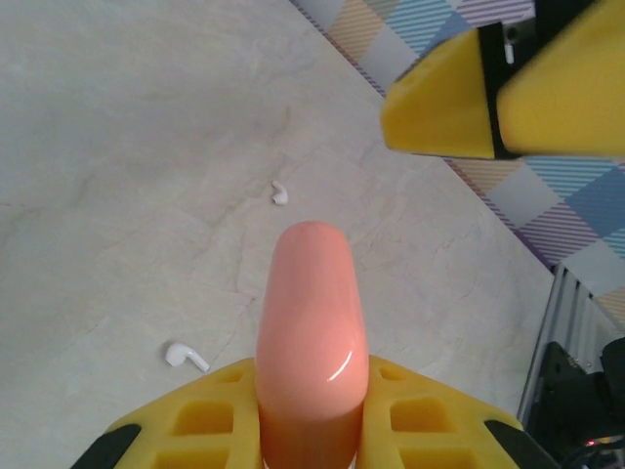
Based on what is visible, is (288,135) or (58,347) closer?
(58,347)

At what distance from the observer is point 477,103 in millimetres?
166

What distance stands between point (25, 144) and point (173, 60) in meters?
0.21

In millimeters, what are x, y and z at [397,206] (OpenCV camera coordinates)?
(124, -40, 524)

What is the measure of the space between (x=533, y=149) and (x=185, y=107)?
0.40 metres

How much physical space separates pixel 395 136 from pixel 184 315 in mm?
221

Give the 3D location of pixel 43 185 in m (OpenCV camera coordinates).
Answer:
(-0.208, -0.040, 0.300)

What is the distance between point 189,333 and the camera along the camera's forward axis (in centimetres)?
29.4

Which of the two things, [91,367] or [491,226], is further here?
[491,226]

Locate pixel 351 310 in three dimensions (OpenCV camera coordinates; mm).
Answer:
(8, 14, 71)

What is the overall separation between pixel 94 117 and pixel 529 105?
37.6cm

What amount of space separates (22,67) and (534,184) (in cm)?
72.2

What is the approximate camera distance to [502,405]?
0.41 metres

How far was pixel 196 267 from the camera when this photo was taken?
327 millimetres

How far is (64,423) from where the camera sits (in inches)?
8.99

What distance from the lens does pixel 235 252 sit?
355 mm

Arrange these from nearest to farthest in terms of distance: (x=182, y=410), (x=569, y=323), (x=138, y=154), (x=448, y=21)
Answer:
(x=182, y=410), (x=138, y=154), (x=569, y=323), (x=448, y=21)

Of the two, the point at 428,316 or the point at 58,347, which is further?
the point at 428,316

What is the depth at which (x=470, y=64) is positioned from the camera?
16.1 centimetres

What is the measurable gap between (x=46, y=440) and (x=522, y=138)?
281 mm

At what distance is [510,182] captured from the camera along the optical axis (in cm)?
67.4

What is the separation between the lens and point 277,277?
0.08 m

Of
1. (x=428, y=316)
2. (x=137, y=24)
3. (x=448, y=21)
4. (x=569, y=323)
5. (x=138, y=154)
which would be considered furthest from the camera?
(x=448, y=21)
